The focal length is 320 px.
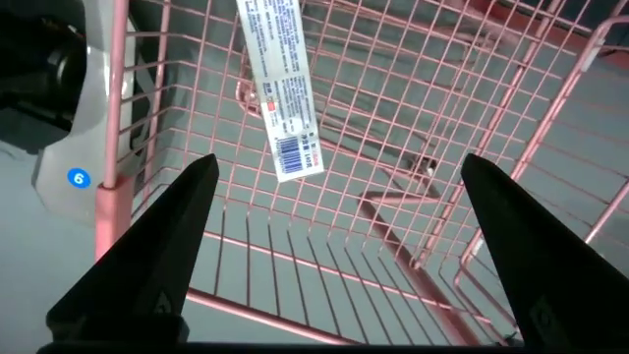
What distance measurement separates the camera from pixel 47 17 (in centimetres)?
63.9

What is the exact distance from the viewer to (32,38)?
0.63 meters

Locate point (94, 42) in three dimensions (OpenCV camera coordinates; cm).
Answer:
(-44.2, -28.2, 64.5)

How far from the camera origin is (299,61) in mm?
247

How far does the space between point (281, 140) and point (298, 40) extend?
0.08 meters

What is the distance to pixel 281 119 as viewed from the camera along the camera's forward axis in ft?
0.87

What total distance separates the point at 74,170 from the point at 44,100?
16.7 centimetres

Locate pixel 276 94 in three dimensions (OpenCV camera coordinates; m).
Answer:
(-0.028, -0.068, 0.255)

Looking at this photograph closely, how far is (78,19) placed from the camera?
642 millimetres

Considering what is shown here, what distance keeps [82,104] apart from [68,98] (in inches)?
1.44

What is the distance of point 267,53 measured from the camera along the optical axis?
9.45 inches

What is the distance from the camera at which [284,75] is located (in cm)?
24.9

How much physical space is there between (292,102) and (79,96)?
0.68m

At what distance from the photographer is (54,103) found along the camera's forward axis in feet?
2.29

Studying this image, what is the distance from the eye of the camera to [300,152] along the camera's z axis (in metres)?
0.28

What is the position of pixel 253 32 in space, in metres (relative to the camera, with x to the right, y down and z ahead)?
(-0.043, -0.107, 0.231)
